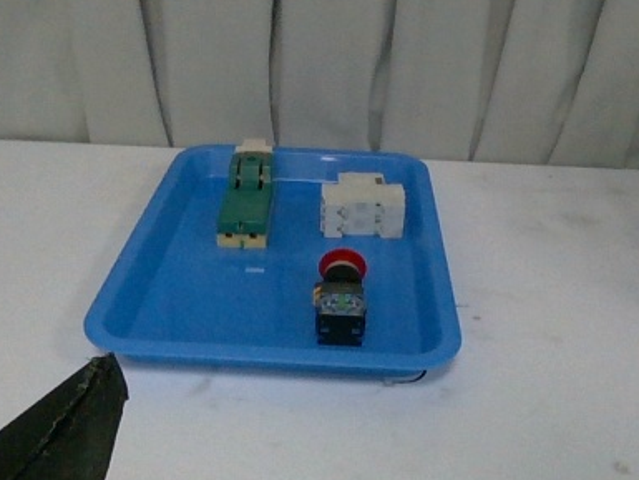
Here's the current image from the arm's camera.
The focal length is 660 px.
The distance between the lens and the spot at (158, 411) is 43 centimetres.
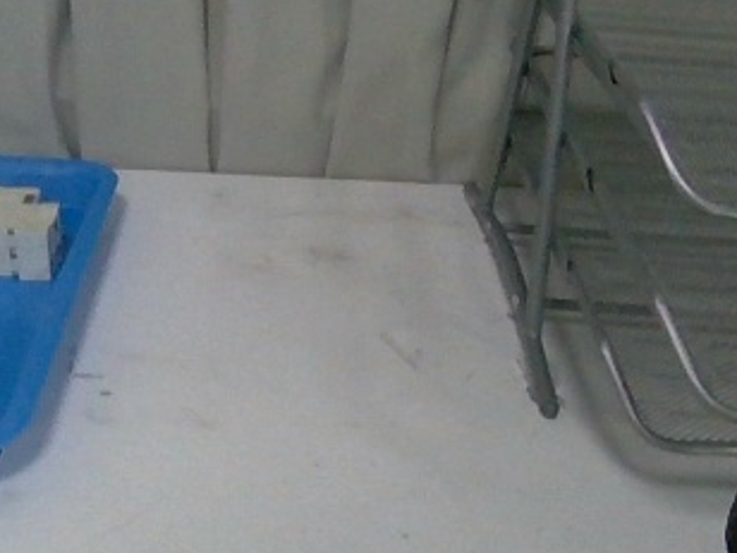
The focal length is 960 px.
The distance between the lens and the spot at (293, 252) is 66 centimetres.
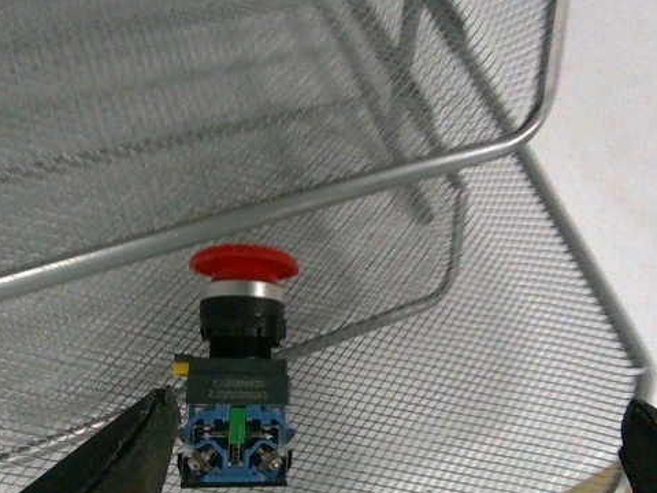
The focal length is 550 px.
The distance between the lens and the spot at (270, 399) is 17 centimetres.
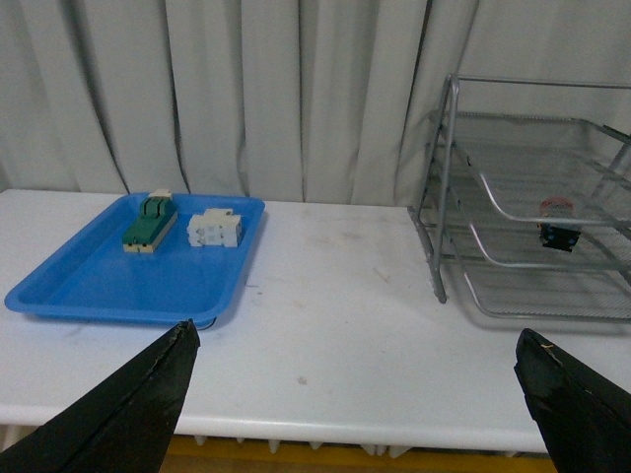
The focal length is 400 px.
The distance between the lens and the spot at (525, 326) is 48 centimetres.
